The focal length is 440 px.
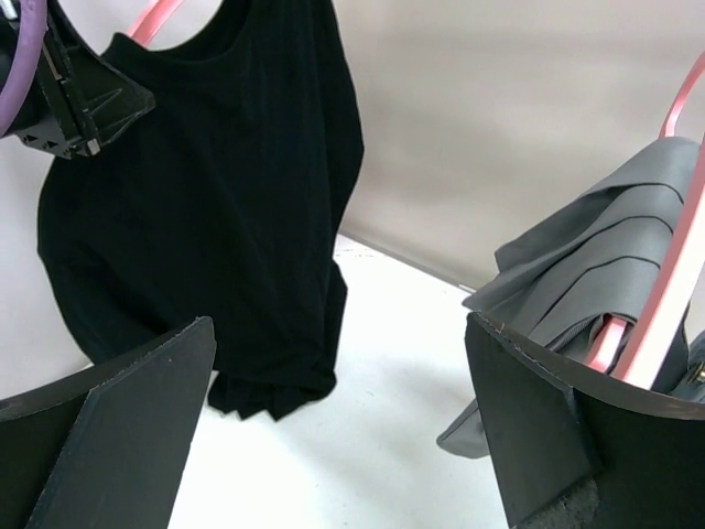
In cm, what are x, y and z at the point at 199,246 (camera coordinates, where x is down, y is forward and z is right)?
(-2.1, 42.9, -15.3)

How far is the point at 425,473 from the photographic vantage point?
55.7 centimetres

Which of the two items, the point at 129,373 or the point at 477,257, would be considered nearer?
the point at 129,373

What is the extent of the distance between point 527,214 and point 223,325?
469 millimetres

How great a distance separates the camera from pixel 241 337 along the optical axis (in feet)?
1.68

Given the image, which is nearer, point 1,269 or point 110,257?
point 110,257

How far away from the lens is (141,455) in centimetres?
9.8

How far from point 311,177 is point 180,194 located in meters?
0.15

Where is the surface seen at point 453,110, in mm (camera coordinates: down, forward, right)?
(-231, 639, 145)

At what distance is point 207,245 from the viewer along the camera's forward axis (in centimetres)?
43.5

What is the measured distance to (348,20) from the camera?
0.66 metres

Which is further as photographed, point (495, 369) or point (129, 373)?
point (495, 369)

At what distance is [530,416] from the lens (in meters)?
0.09

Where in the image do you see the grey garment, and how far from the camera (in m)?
(584,277), 0.254 m

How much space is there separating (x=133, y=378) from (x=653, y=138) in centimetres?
59.6

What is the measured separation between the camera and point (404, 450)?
1.900 feet

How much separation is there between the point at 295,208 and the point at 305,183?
3.1cm

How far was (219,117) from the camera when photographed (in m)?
0.40
